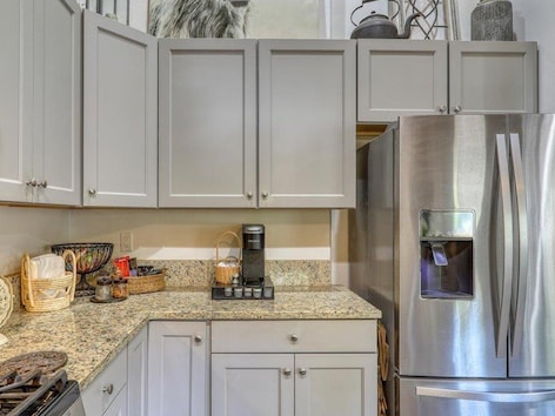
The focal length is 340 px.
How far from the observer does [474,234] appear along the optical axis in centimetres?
150

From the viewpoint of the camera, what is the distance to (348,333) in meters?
1.58

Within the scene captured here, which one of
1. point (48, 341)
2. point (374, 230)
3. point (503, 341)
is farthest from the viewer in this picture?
point (374, 230)

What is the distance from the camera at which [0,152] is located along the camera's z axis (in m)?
1.04

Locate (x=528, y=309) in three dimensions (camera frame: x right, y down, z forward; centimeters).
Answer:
(103, 42, 150)

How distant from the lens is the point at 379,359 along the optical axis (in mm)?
1660

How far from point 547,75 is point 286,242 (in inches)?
64.3

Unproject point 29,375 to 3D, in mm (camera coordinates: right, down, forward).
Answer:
(-625, 423, 808)

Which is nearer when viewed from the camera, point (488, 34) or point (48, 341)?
point (48, 341)

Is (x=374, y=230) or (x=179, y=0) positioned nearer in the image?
(x=374, y=230)

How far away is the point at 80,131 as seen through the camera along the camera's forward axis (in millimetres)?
1542

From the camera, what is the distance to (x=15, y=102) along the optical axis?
1105mm

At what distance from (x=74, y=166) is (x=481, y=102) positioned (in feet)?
6.84

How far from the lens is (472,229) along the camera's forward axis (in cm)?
150

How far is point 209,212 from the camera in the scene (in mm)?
2132

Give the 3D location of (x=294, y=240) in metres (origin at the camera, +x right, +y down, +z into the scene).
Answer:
(0.10, 0.21, 2.17)

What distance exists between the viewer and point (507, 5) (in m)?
2.01

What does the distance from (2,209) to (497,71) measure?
2596mm

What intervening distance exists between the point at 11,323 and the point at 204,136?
3.97ft

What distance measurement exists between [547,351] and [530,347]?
0.24ft

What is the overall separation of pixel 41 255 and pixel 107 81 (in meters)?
0.92

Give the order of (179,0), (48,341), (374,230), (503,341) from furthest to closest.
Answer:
(179,0)
(374,230)
(503,341)
(48,341)

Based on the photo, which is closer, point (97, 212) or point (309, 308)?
point (309, 308)
